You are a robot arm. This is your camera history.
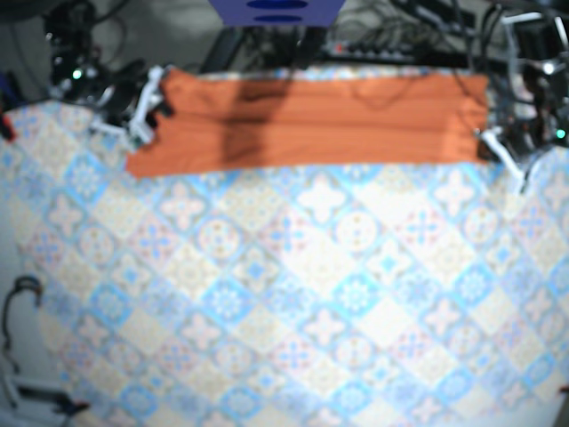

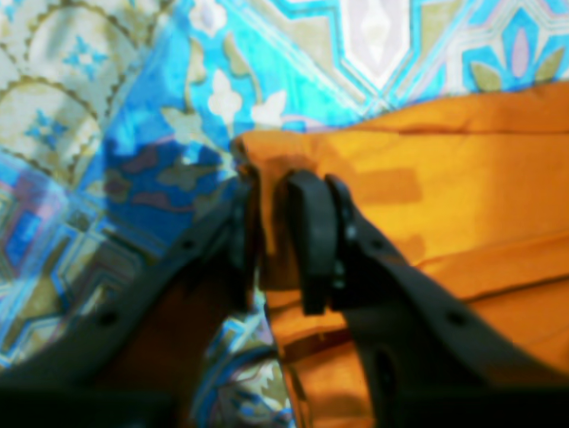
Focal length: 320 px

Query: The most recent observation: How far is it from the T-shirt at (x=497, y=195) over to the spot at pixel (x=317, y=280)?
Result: about 4.6 in
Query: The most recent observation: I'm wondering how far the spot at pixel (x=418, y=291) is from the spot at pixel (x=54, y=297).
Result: about 5.8 in
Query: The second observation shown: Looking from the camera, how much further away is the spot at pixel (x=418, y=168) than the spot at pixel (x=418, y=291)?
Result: about 3.0 in
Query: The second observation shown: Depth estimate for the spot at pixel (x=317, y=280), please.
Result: about 3.7 in
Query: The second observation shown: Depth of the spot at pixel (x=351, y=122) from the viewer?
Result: about 5.5 in
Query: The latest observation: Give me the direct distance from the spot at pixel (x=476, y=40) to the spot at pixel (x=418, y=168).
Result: about 2.4 in
